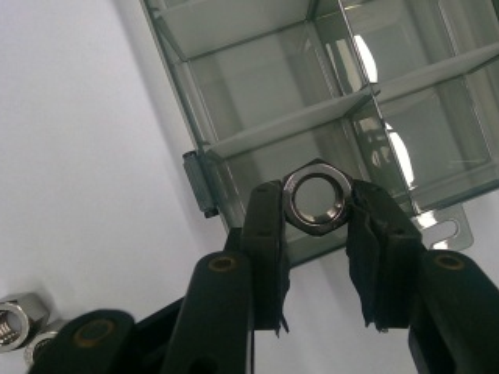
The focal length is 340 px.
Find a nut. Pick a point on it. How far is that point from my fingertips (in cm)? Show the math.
Where the fingertips would meet: at (314, 206), depth ≈ 11.2 cm
Nut: at (14, 315), depth ≈ 14.8 cm
Ahead = object depth - fingertip depth = 14.8 - 11.2 = 3.6 cm
Right of the fingertips ≈ -12.9 cm
Down from the fingertips ≈ 5.0 cm
Total distance = √(ahead² + right² + down²) = √(3.6² + (-12.9)² + 5.0²) = 14.3 cm
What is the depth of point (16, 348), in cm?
14.1
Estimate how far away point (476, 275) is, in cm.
6.5
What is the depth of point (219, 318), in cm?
5.5
